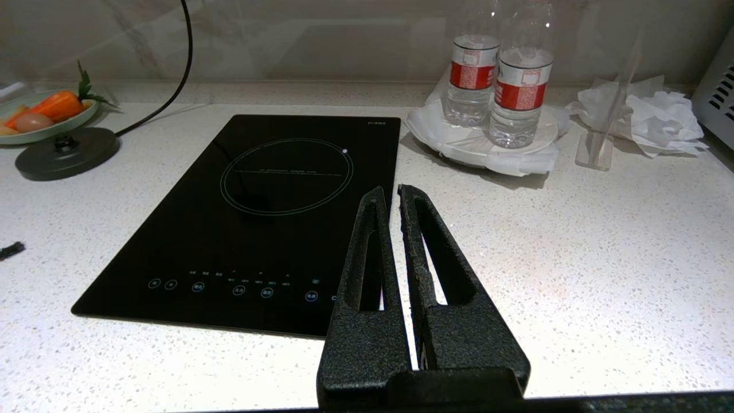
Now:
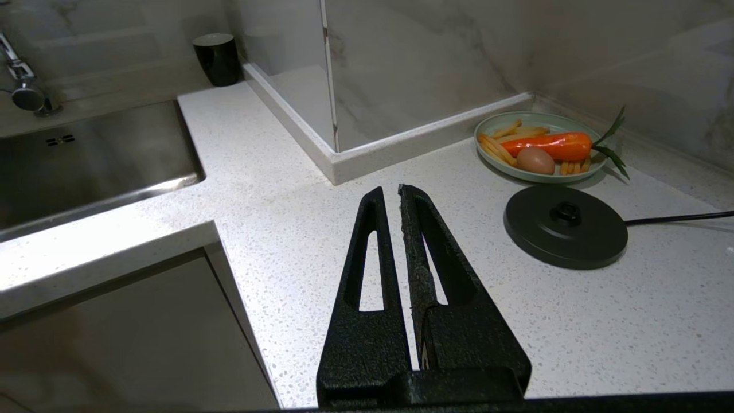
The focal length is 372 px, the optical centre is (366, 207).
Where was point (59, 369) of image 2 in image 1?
out of view
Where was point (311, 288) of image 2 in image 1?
[82, 257]
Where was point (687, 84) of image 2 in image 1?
[382, 35]
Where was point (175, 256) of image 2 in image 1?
out of view
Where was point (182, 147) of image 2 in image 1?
out of view
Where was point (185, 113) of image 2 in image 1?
out of view
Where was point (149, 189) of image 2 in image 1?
out of view
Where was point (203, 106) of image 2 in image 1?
out of view
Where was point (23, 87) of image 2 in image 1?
out of view
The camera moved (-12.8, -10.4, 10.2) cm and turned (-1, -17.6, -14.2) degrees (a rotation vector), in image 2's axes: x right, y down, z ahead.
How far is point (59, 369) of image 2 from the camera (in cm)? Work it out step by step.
Same point in image 1: out of view, so can't triangulate
Depth by eye ≈ 51.4 cm
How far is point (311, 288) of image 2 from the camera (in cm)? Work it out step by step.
Same point in image 1: (82, 257)
Lens distortion: small
With the camera's turn undone = (82, 257) rotated by (1, 17.6, 14.2) degrees = (230, 196)
Disparity in y = 196 - 288 = -92 px
Pixels from centre = 196 - 207 = -11 px
Depth = (focal length * move down - pixels from centre * move ahead) / disparity = (372 * (-10.4) - (-11) * 10.2) / (-92) = (-3868.8 - (-112.2)) / (-92) = -3756.6 / (-92) = 40.8 cm
